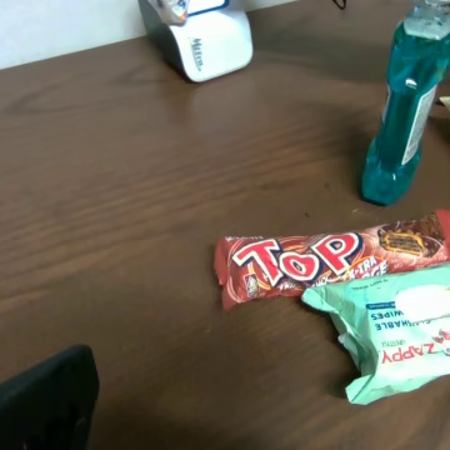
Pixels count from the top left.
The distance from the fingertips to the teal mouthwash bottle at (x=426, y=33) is twenty-two centimetres.
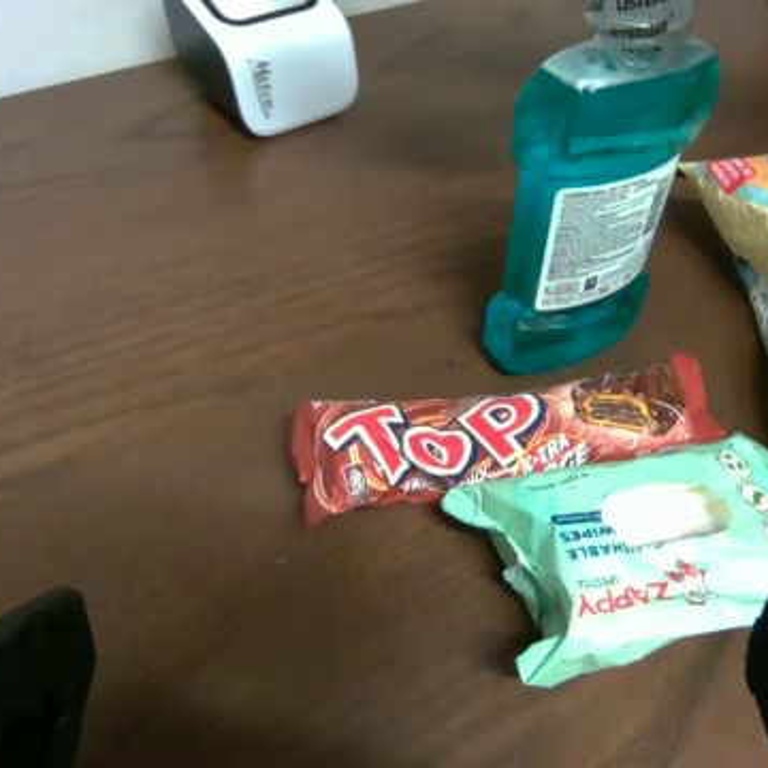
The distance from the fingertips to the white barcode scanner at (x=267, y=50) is forty centimetres.
